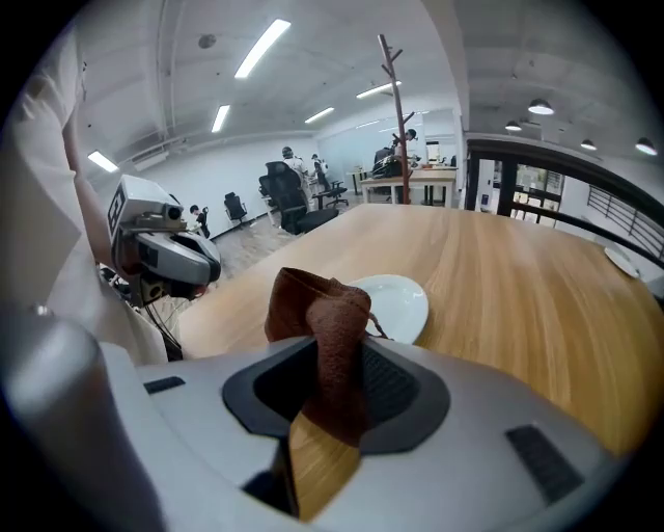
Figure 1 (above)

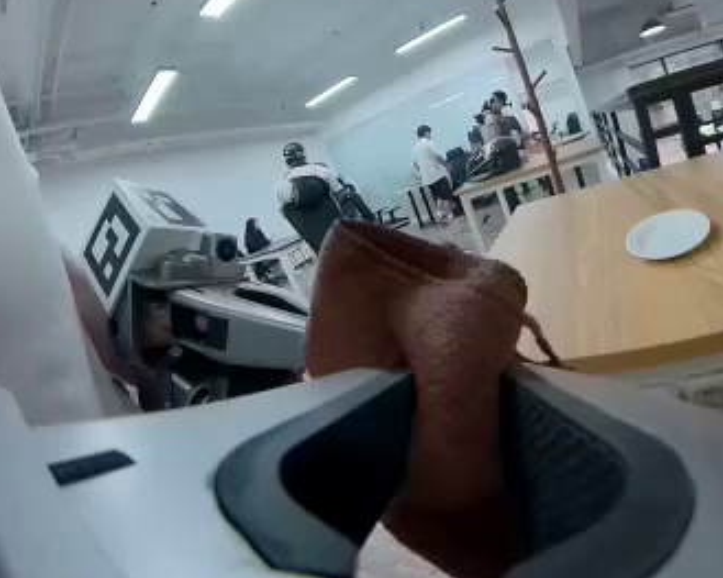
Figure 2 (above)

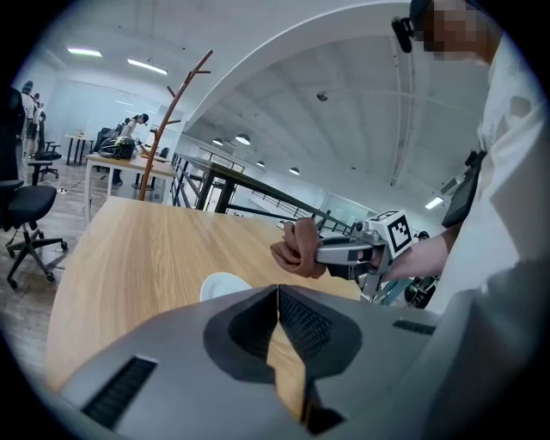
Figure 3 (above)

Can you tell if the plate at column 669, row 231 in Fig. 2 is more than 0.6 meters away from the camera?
No
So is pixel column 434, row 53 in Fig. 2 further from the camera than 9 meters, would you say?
No
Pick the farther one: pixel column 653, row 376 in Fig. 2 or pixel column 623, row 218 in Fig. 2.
Pixel column 623, row 218 in Fig. 2 is the farther one.
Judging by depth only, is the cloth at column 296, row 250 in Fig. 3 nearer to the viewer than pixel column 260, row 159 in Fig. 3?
Yes
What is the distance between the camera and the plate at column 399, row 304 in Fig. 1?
0.20 meters.
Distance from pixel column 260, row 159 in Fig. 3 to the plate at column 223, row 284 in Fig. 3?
roughly 7.20 meters
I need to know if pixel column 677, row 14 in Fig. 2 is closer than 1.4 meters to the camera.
No
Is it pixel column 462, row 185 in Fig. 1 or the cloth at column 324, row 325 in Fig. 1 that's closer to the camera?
Looks like the cloth at column 324, row 325 in Fig. 1.
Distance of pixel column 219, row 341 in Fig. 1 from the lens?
Somewhere near 0.20 meters.
